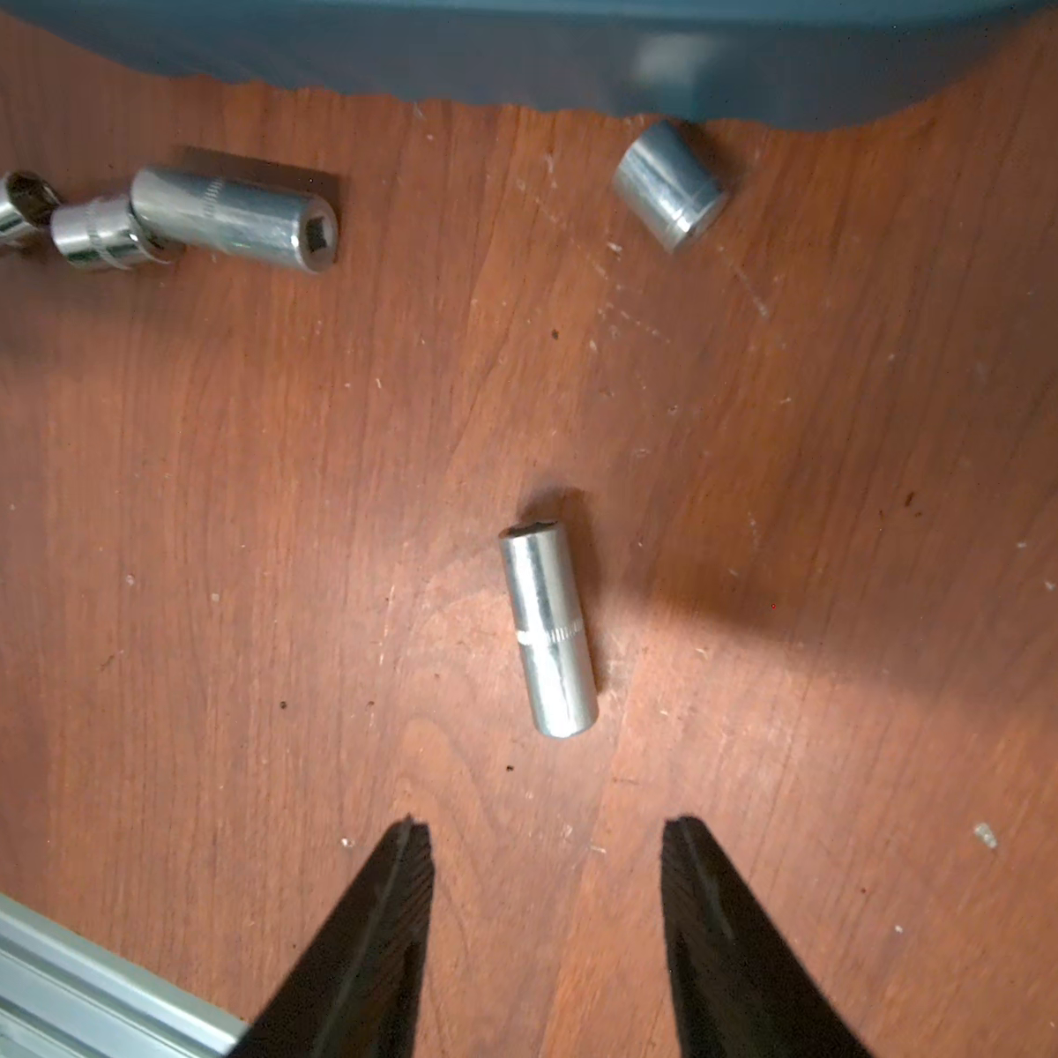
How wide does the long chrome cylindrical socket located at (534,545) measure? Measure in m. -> My estimate is 0.016 metres.
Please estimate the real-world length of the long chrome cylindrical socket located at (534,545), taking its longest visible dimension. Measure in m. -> 0.049 metres end to end.
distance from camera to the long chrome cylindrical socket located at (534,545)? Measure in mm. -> Roughly 136 millimetres.
